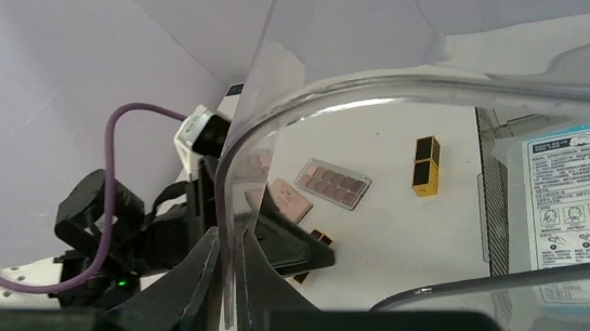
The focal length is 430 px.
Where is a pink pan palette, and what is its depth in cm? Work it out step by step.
Location: (333, 183)
Edges: (325, 199), (339, 166)
Size in the image = √((339 − 325)² + (199 − 166)²) = 36 px
Actual size ≈ 5.6 cm
Distance = focal length × actual size / size in the image = 430 × 5.6 / 36 = 66.9 cm
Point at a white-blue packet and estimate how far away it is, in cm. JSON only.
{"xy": [563, 206], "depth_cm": 25.6}
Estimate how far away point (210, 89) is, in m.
1.07
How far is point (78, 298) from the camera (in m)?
0.38
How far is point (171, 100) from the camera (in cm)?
100.5
